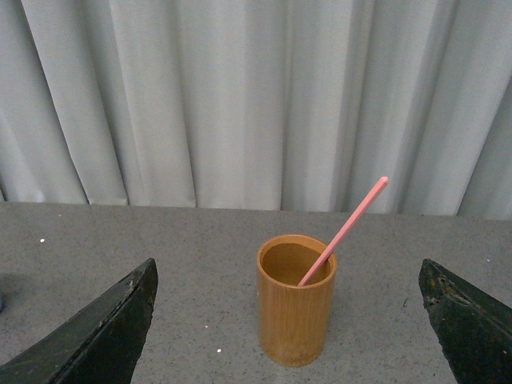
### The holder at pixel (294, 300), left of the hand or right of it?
right

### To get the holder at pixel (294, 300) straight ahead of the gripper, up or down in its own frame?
down

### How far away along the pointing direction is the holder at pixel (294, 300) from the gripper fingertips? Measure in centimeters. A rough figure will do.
14 cm

